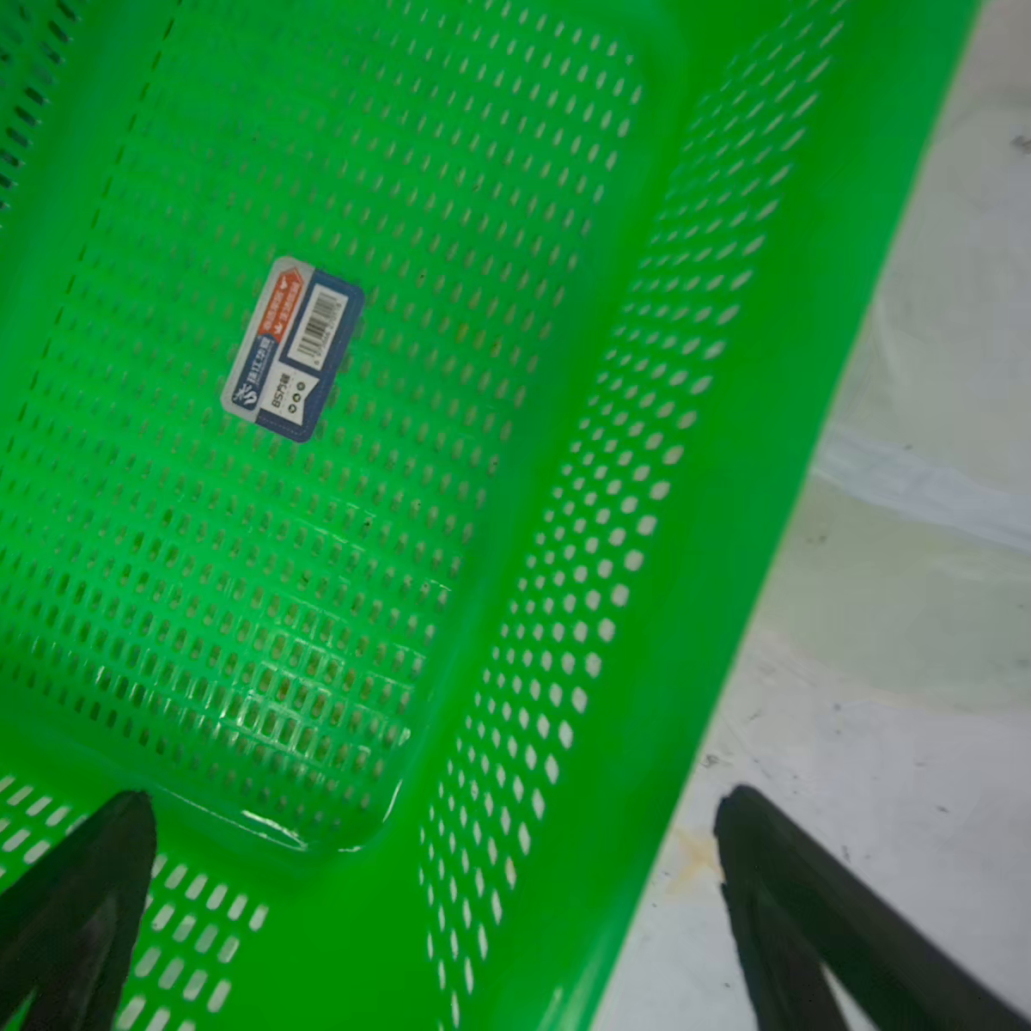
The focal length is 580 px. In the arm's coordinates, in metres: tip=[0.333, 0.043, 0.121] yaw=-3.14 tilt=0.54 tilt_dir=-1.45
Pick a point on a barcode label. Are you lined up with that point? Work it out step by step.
Barcode label: pixel (313, 341)
Going straight down, the gripper lands at: (454, 680)
Error right in the image ≈ -0.049 m
Error up in the image ≈ 0.108 m
Image right, in the arm's axes = (cos(yaw), sin(yaw)) = (cos(-3.14), sin(-3.14)) = (-1.000, -0.002)
Image up, in the arm's axes = (-sin(yaw), cos(yaw)) = (0.002, -1.000)
Move = error right × image right + error up × image up = -0.049 × (-1.000, -0.002) + 0.108 × (0.002, -1.000) = (0.049, -0.108) m
New position = tip + move = (0.333, 0.043) + (0.049, -0.108) = (0.382, -0.065) m
Distance to move = √(0.049² + (-0.108)²) = 0.119 m
Lined up (within 0.02 m)? 0.119 ≥ 0.02, so no
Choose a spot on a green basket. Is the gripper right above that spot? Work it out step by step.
Green basket: pixel (3, 588)
Going straight down, the gripper lands at: (454, 680)
Error right in the image ≈ -0.164 m
Error up in the image ≈ 0.027 m
Image right, in the arm's axes = (cos(yaw), sin(yaw)) = (cos(-3.14), sin(-3.14)) = (-1.000, -0.002)
Image up, in the arm's axes = (-sin(yaw), cos(yaw)) = (0.002, -1.000)
Move = error right × image right + error up × image up = -0.164 × (-1.000, -0.002) + 0.027 × (0.002, -1.000) = (0.164, -0.027) m
New position = tip + move = (0.333, 0.043) + (0.164, -0.027) = (0.497, 0.016) m
Distance to move = √(0.164² + (-0.027)²) = 0.166 m
Lined up (within 0.02 m)? 0.166 ≥ 0.02, so no
